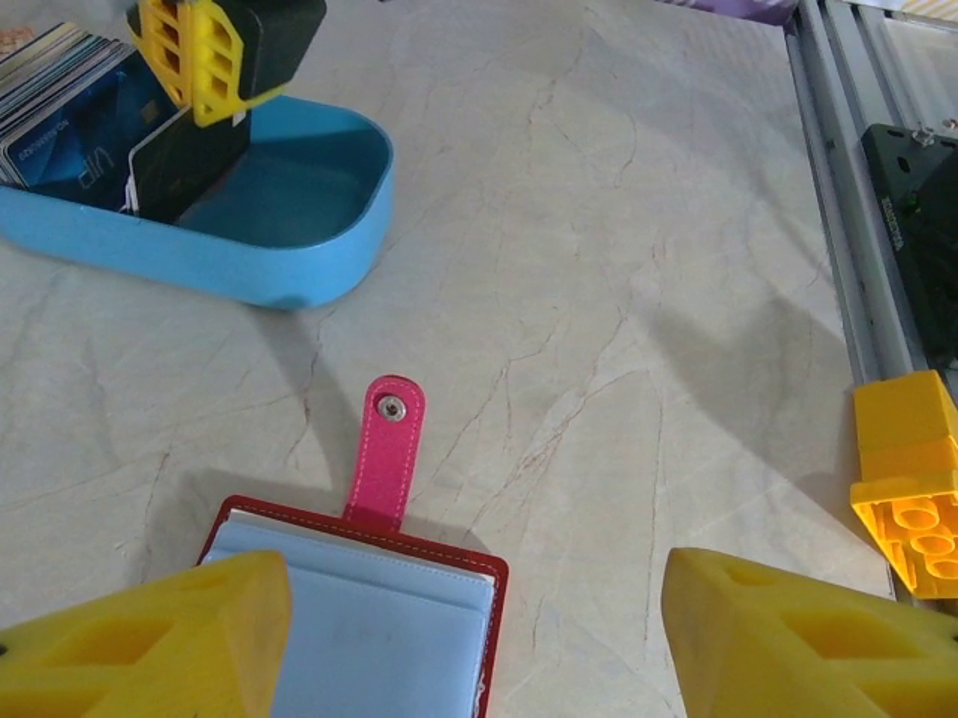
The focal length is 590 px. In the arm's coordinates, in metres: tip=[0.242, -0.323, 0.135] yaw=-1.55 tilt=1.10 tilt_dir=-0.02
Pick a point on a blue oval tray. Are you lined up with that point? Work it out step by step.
Blue oval tray: pixel (291, 232)
Going straight down, the gripper lands at: (444, 688)
Error right in the image ~ -0.081 m
Error up in the image ~ 0.201 m
Image right, in the arm's axes = (cos(yaw), sin(yaw)) = (cos(-1.55), sin(-1.55)) = (0.021, -1.000)
Image up, in the arm's axes = (-sin(yaw), cos(yaw)) = (1.000, 0.021)
Move = error right * image right + error up * image up = -0.081 * (0.021, -1.000) + 0.201 * (1.000, 0.021) = (0.199, 0.085) m
Goal = tip + move = (0.242, -0.323) + (0.199, 0.085) = (0.441, -0.238) m
Distance to move = sqrt(0.199**2 + 0.085**2) = 0.216 m
Lined up (within 0.02 m)? 0.216 >= 0.02, so no
